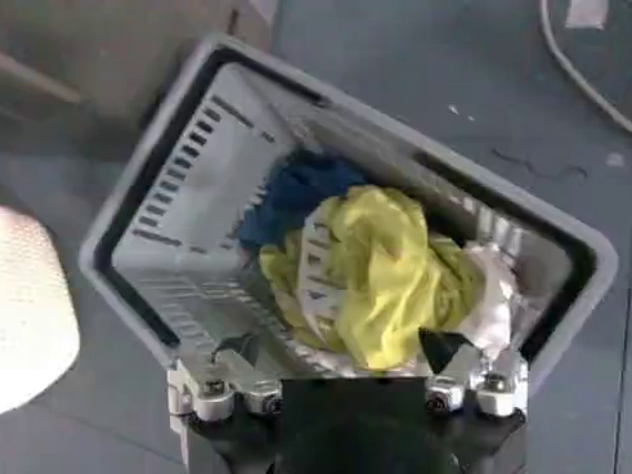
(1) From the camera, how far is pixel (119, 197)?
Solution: 43 cm from the camera.
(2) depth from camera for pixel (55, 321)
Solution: The camera is 61 cm from pixel (55, 321).
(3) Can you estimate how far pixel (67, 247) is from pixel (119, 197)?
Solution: approx 33 cm
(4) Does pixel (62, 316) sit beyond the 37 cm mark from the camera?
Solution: yep
